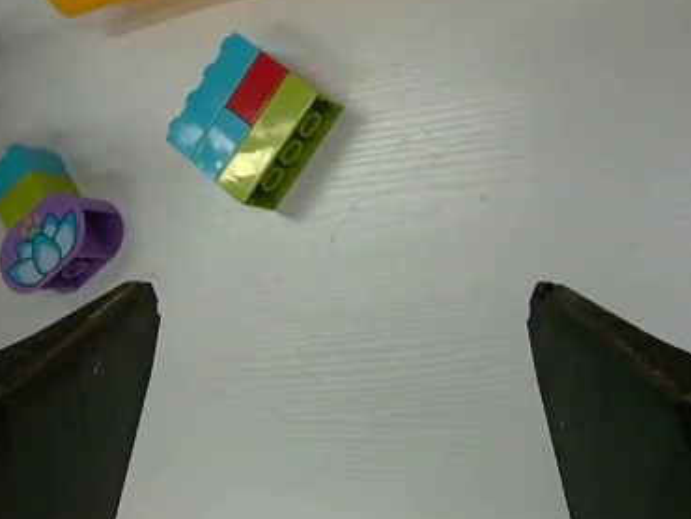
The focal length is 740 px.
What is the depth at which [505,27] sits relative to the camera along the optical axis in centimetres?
32.7

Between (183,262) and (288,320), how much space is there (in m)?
0.068

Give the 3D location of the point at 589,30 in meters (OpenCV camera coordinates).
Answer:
(0.106, -0.100, 0.314)

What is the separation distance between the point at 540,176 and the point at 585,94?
0.132ft

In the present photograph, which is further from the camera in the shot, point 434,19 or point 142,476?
point 142,476

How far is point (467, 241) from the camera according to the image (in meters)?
0.331

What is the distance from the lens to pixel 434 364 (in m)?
0.335

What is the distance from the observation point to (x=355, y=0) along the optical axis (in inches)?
14.01

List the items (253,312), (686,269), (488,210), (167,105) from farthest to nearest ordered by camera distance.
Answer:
(167,105)
(253,312)
(488,210)
(686,269)

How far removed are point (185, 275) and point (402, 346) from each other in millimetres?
123

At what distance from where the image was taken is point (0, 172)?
0.399m

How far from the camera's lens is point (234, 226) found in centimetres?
37.7

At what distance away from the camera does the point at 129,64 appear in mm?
407

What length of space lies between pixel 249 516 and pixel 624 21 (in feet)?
0.942

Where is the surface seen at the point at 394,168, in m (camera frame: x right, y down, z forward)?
(0.023, -0.043, 0.345)

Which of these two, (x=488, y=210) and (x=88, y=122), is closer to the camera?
(x=488, y=210)

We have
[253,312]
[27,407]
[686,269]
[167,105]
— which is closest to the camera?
[27,407]

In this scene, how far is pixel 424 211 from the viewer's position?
339 mm

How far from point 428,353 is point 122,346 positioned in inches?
8.72

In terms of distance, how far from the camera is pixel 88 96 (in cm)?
41.7

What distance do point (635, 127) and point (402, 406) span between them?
158 millimetres

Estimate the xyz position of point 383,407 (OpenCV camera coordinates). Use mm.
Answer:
(17, 67, 344)

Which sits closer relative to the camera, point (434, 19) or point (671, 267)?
point (671, 267)
